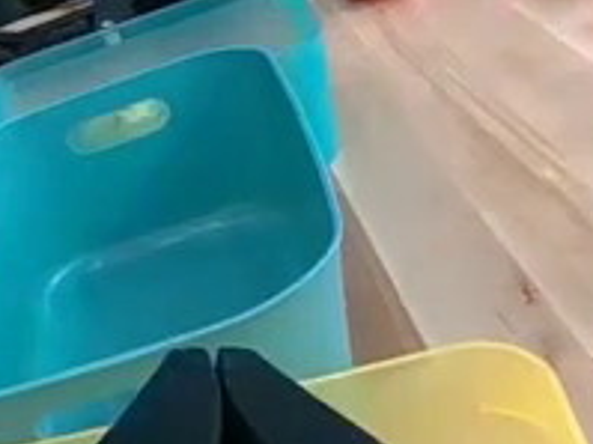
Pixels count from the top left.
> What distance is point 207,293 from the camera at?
Close to 40.7 centimeters.
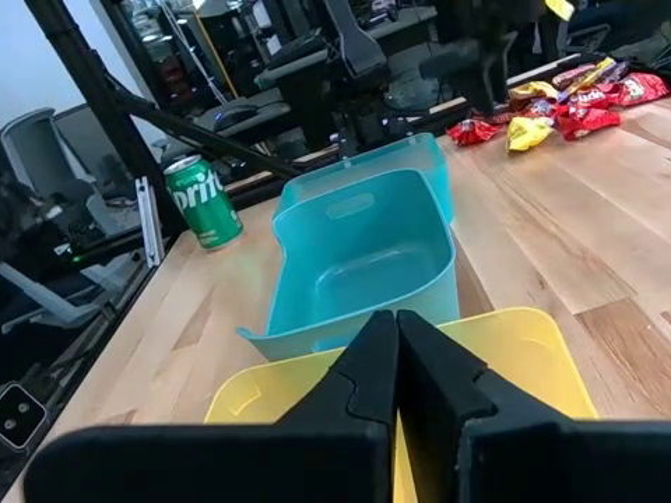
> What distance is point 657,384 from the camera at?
Close to 23.3 centimeters.
